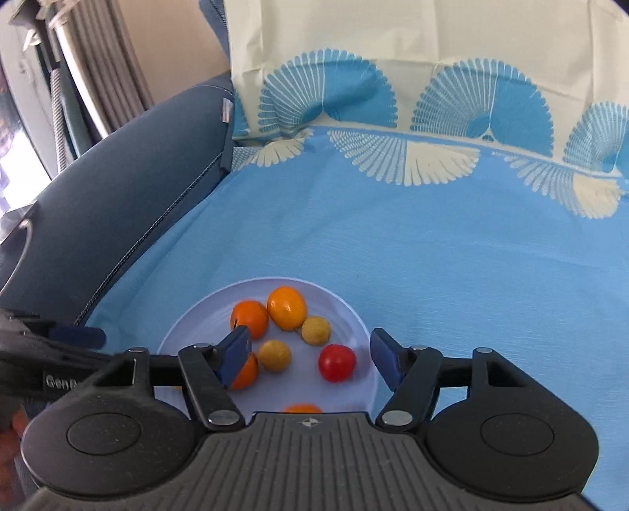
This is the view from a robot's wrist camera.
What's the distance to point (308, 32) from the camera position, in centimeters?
37.9 centimeters

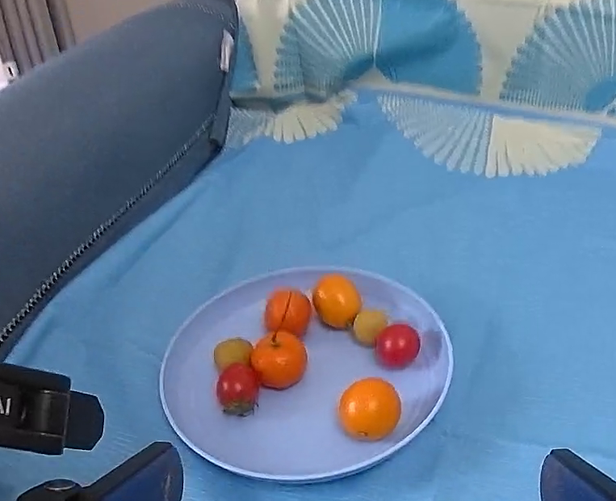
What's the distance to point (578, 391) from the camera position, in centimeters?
35.2 centimeters

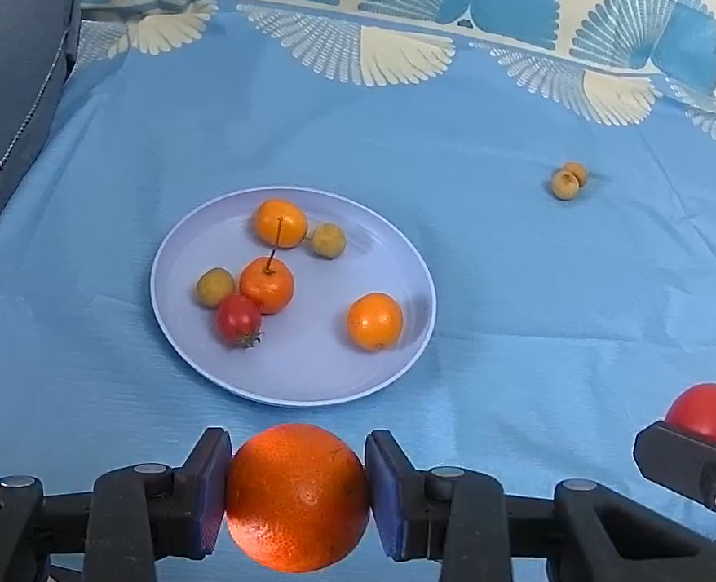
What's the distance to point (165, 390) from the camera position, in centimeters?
34.3 centimeters

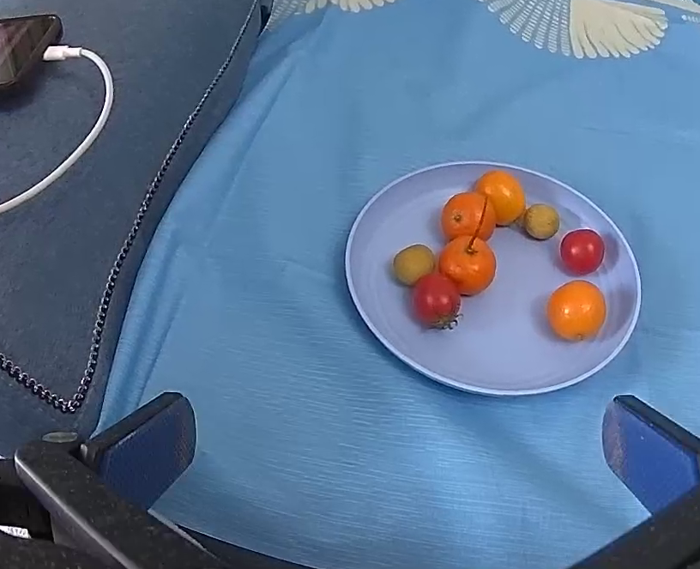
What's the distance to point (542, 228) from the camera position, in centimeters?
41.8 centimeters

